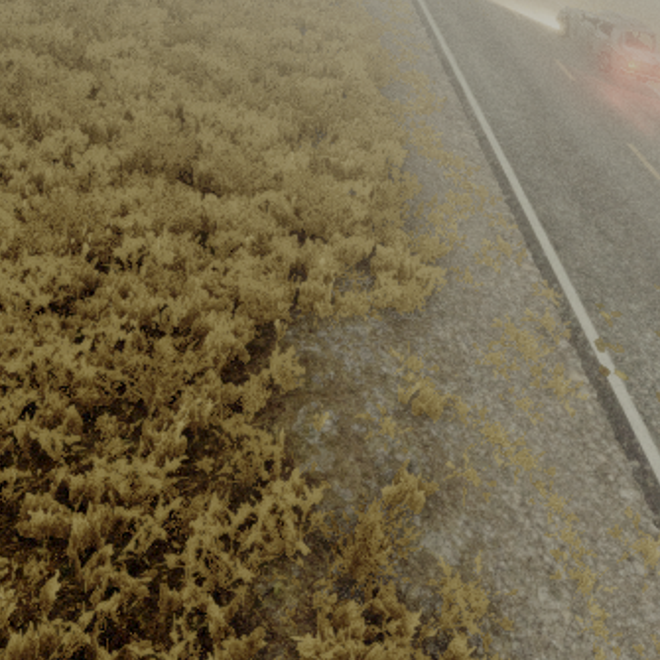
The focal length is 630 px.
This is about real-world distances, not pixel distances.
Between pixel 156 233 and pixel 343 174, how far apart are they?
3.15 metres

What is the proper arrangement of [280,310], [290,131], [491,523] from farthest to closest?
[290,131] → [280,310] → [491,523]

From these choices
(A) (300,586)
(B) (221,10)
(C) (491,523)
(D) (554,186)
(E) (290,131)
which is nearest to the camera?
(A) (300,586)

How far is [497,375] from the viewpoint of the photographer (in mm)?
7137

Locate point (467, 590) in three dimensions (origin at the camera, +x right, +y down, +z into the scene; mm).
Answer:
(1073, 1936, 5229)

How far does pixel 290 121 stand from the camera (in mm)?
9704

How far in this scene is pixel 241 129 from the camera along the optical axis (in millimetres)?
8992

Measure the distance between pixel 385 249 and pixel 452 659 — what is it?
4.34 metres

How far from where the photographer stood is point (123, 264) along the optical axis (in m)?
6.97

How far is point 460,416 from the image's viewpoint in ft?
21.5

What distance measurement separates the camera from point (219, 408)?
19.4 feet

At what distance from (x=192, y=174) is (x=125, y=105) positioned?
5.10 feet

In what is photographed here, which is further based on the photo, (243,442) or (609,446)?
(609,446)

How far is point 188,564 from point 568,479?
371 cm

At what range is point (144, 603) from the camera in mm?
4794

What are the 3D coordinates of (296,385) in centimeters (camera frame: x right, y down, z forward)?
(-31, 47, 620)

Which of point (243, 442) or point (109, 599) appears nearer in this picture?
point (109, 599)

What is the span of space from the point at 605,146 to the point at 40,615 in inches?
492

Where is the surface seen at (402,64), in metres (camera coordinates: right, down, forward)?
(1.68, -6.13, 13.61)

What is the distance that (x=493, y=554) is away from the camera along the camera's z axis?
5.59 metres

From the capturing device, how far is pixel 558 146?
39.3 ft

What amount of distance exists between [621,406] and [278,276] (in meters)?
4.05

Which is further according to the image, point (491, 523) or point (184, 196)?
point (184, 196)
